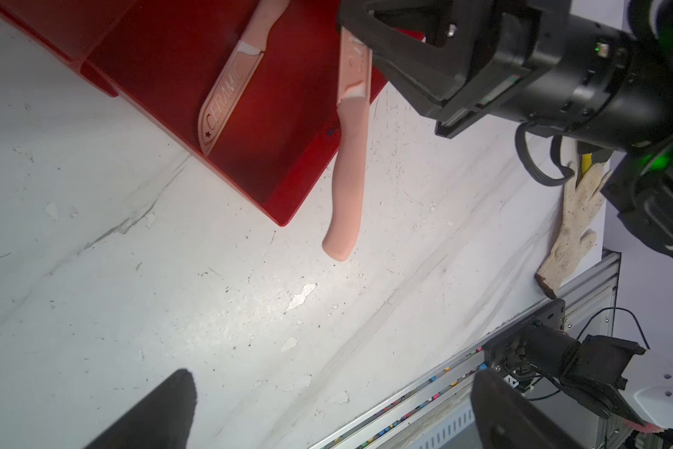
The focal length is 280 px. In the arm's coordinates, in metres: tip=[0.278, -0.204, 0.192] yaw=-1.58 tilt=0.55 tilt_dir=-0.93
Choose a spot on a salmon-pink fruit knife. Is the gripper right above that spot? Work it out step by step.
Salmon-pink fruit knife: at (247, 54)
Where the gripper would land: (252, 259)
Offset right in the image ≈ 0.003 m
Offset up in the image ≈ 0.157 m
Image right, in the arm's axes = (cos(yaw), sin(yaw)) = (cos(-1.58), sin(-1.58)) = (-0.009, -1.000)
Image up, in the arm's axes = (-sin(yaw), cos(yaw)) = (1.000, -0.009)
Move = offset right · image right + offset up · image up = 0.003 · (-0.009, -1.000) + 0.157 · (1.000, -0.009) = (0.157, -0.004) m
Target = tip + move = (0.278, -0.204) + (0.157, -0.004) = (0.435, -0.208) m
Distance to move = √(0.157² + (-0.004)²) = 0.157 m
Lined up (within 0.02 m)? 0.157 ≥ 0.02, so no
